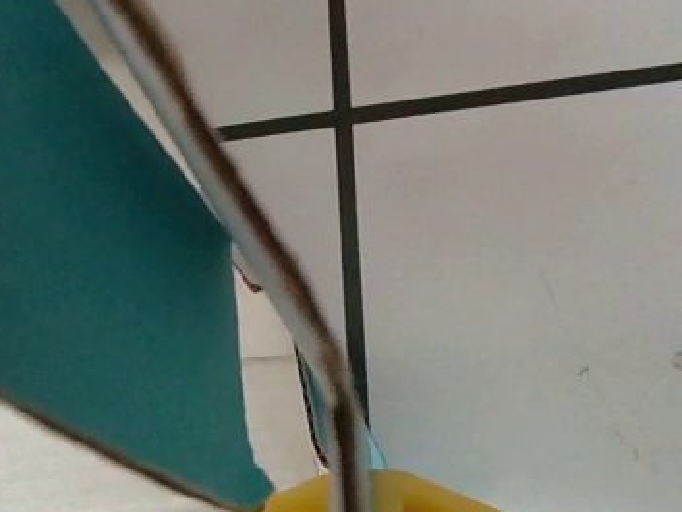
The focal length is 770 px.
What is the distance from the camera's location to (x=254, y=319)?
0.536ft

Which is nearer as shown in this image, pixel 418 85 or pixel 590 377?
pixel 590 377

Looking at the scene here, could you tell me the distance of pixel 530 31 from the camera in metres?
0.17

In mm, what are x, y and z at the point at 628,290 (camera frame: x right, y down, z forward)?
(56, 7, 148)

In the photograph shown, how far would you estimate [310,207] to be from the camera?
0.17 m

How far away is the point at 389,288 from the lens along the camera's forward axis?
15.9 centimetres

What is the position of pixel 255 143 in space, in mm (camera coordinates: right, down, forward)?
(-19, -25, 173)

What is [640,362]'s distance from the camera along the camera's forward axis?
0.475ft

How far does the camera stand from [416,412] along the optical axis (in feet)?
0.50

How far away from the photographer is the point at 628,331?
0.15 m

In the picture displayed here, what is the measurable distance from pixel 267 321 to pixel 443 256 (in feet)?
0.13

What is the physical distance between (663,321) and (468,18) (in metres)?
0.08

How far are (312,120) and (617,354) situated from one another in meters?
0.08

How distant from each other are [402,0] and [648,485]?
114 millimetres

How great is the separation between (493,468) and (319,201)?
65 mm

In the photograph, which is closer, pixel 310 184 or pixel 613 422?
pixel 613 422

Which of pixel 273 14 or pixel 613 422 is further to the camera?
pixel 273 14

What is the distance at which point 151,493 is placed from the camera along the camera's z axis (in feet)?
0.52

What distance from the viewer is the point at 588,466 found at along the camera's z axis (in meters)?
0.14

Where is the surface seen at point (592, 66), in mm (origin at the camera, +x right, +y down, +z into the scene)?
(53, -40, 160)
